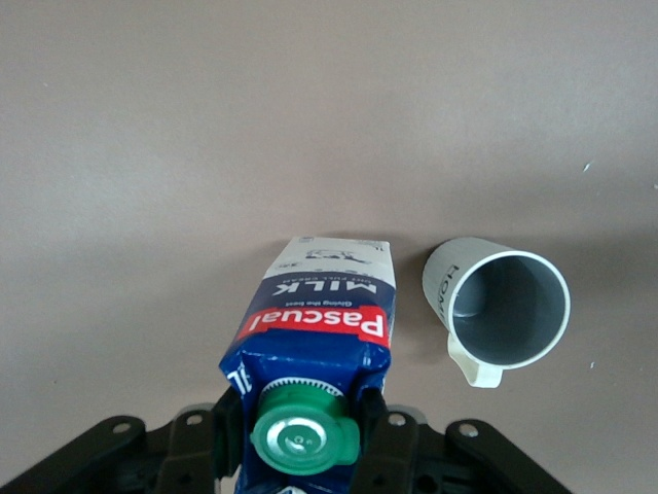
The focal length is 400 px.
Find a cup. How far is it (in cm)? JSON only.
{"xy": [499, 297], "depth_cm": 34.9}
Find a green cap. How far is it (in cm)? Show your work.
Position in the image: (302, 436)
Edge pixels: (254, 429), (358, 429)
Size in pixels = 358 - 254 = 104 px
True size ~ 3.3 cm
Depth = focal length * true size / size in pixels = 400 * 3.3 / 104 = 12.7 cm
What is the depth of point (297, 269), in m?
0.21
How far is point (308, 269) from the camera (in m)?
0.20
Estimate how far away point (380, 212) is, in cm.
35.1
